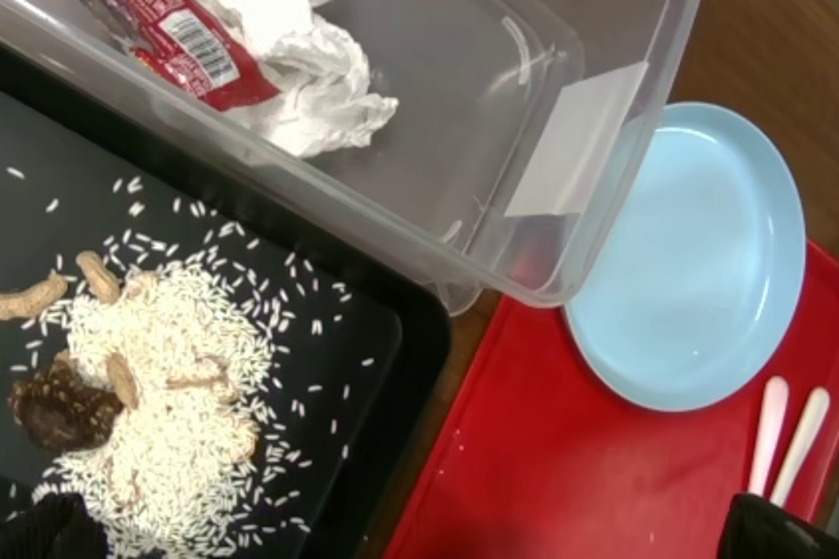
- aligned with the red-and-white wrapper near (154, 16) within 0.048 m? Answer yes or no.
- no
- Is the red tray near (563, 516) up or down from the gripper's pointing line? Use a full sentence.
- In the gripper's own frame, pointing straight at the red tray near (563, 516) requires the gripper to move down.
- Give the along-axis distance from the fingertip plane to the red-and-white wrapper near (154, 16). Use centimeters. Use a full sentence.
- The forward distance from the fingertips along the gripper's axis to the red-and-white wrapper near (154, 16) is 19.7 cm.
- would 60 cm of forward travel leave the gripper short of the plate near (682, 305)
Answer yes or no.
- no
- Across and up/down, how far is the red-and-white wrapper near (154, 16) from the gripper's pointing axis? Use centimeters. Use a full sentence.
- The in-plane displacement from the gripper axis to the red-and-white wrapper near (154, 16) amounts to 9.9 cm to the left and 6.1 cm up.
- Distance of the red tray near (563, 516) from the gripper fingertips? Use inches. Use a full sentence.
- Right now, the red tray near (563, 516) is 12.6 in from the gripper tips.
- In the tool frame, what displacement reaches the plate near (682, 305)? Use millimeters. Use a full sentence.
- In the gripper frame, the offset from the fingertips to the plate near (682, 305) is 173 mm to the right, 113 mm down and 299 mm forward.
